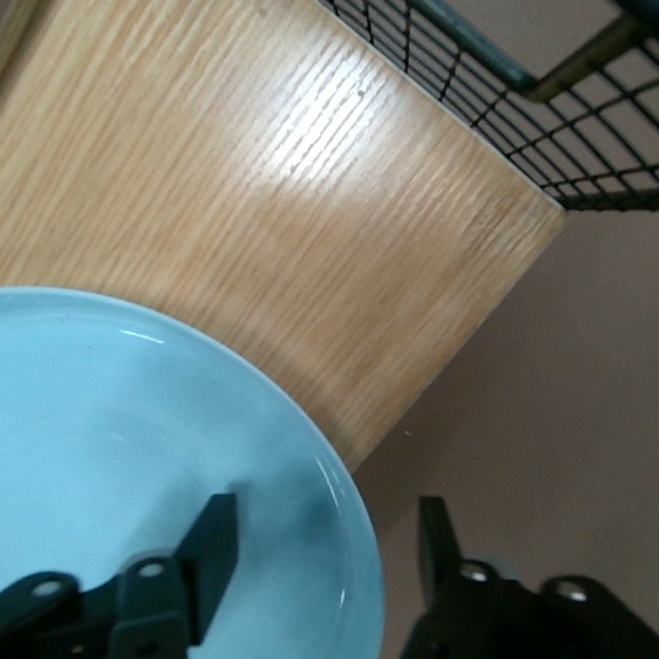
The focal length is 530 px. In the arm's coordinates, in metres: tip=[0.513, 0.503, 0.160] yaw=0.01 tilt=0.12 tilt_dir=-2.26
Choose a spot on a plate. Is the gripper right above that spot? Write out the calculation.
Plate: at (85, 418)
Spot straight below the gripper: (331, 523)
Offset right in the picture ~ -0.075 m
Offset up in the picture ~ 0.034 m
Picture right, in the arm's axes = (cos(yaw), sin(yaw)) = (cos(0.01), sin(0.01)) = (1.000, 0.010)
Picture up, in the arm's axes = (-sin(yaw), cos(yaw)) = (-0.010, 1.000)
Move = offset right * picture right + offset up * picture up = -0.075 * (1.000, 0.010) + 0.034 * (-0.010, 1.000) = (-0.075, 0.033) m
New position = tip + move = (0.513, 0.503) + (-0.075, 0.033) = (0.438, 0.536) m
Length of the move = sqrt((-0.075)**2 + 0.033**2) = 0.082 m
Lined up (within 0.02 m)? 0.082 >= 0.02, so no
